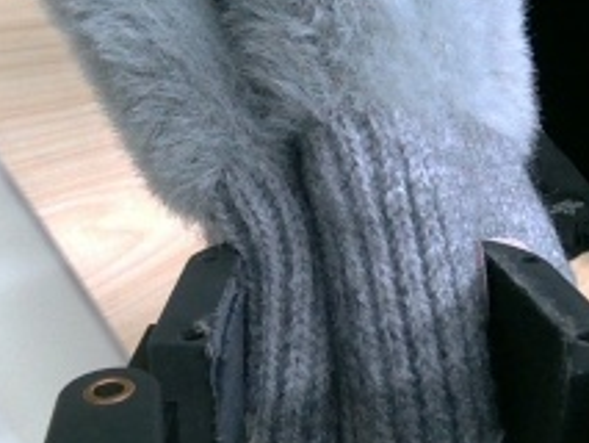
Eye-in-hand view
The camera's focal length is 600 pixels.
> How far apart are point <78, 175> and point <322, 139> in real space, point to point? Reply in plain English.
Best guess: 241 millimeters.
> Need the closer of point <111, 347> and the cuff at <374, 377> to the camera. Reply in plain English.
It's the cuff at <374, 377>.
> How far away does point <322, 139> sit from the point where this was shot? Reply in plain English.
I'd say 93 millimeters.
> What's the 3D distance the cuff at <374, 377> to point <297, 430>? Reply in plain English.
It comes to 14 millimeters.
